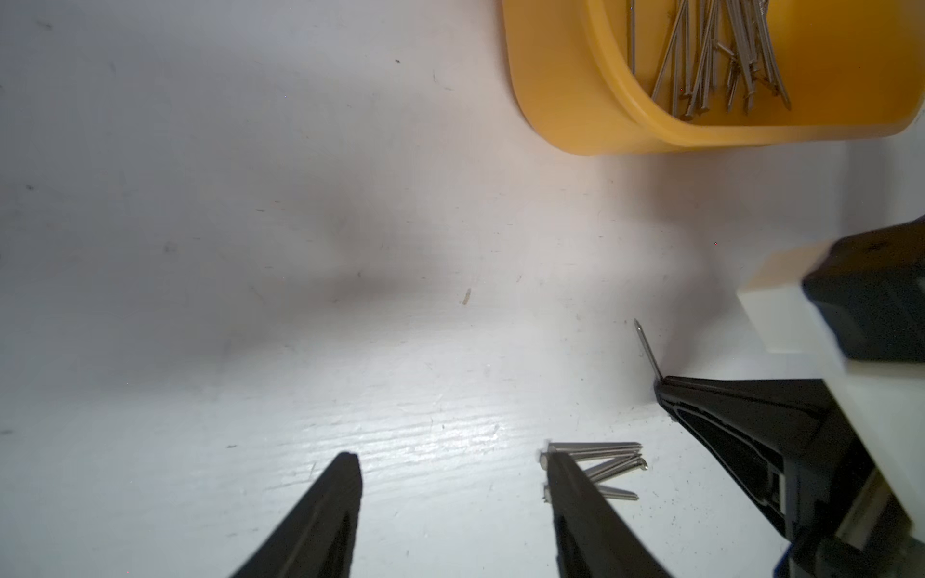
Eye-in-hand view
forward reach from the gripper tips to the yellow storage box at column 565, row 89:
77mm.
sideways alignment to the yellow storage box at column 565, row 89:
Right by 40mm.
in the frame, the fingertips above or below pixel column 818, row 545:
Above.
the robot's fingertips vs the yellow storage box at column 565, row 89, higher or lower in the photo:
Lower.
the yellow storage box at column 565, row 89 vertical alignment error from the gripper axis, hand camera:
Up by 94mm.
